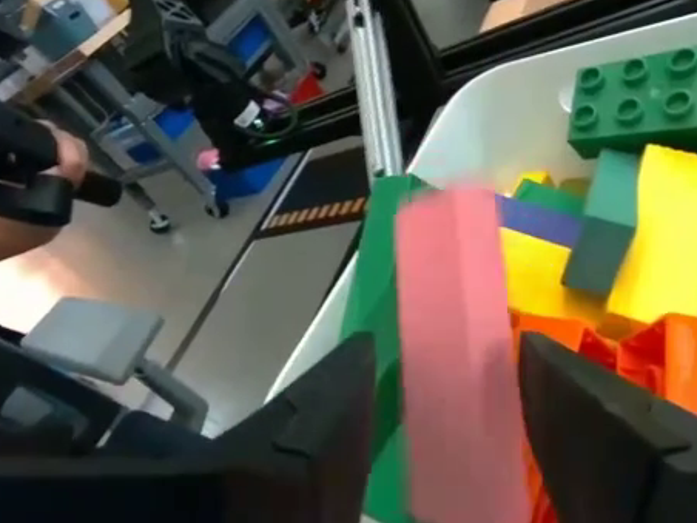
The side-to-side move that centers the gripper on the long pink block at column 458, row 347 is 0.003 m to the right.
